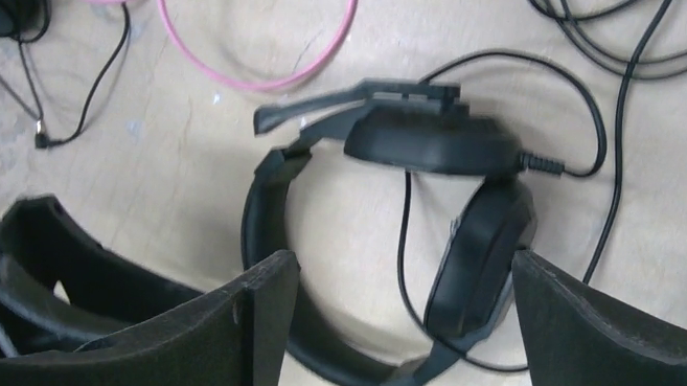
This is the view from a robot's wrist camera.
What depth would a depth sensor at the camera report for the loose-cabled black headphones seen at column 411, row 129? (in inches) Answer: ~8.1 inches.
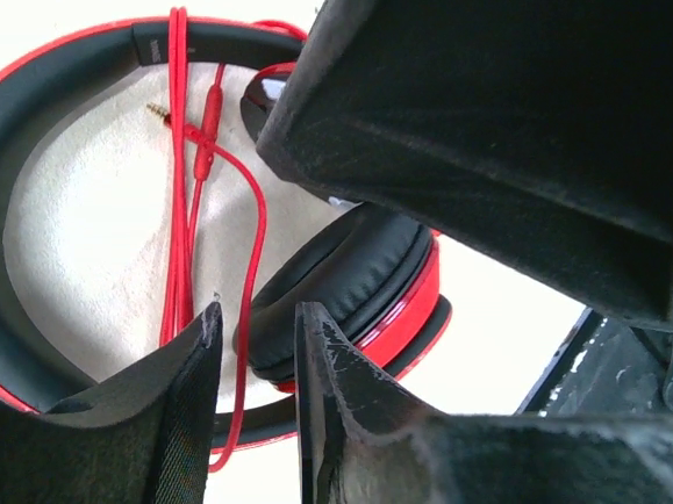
What depth would a depth sensor at the camera report for the black headphones? (in inches) Answer: ~6.3 inches.
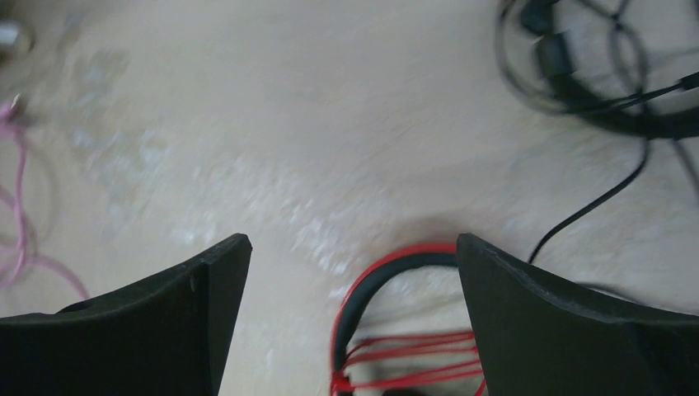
What depth would a depth sensor at the camera report for the black headphones seen at column 676, row 125? (in inches) Answer: ~8.6 inches.
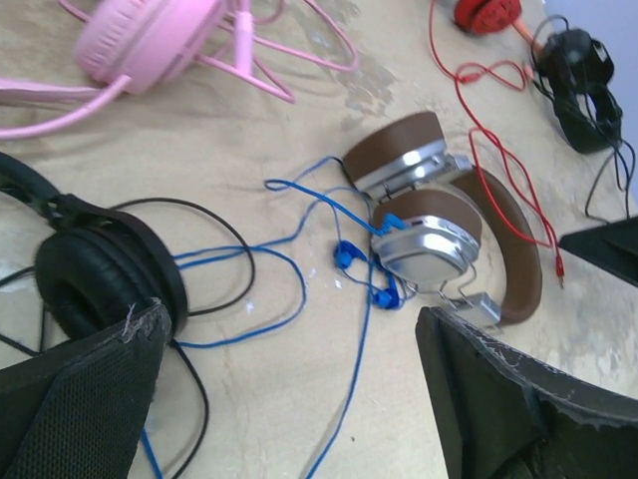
What depth would a depth sensor at the camera report for the pink headphones seen at column 143, row 37? (in inches) Answer: ~8.1 inches.
